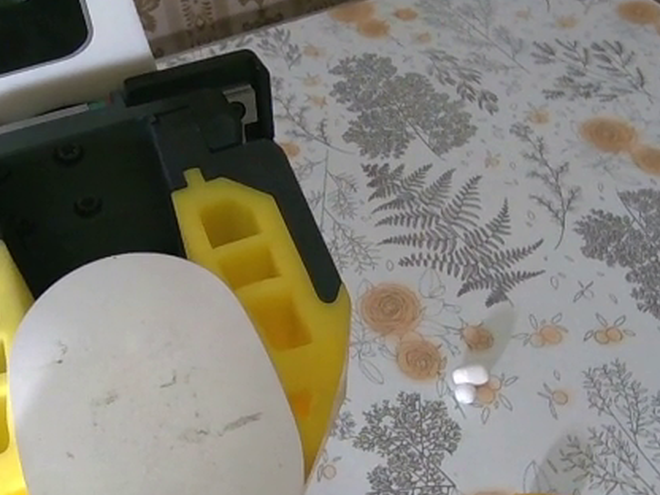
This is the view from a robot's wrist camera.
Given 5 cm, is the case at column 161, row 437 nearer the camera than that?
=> Nope.
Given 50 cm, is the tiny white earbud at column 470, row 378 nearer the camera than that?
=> Yep.
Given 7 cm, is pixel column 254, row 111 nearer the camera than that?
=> Nope.
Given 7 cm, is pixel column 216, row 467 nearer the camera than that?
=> Nope.
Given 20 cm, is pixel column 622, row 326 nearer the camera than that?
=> Nope.
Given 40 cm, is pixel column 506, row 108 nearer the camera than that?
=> Nope.
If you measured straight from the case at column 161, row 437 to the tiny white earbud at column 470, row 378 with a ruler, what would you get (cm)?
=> I get 30.0 cm.
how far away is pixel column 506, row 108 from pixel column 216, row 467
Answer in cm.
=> Just about 50.0 cm.
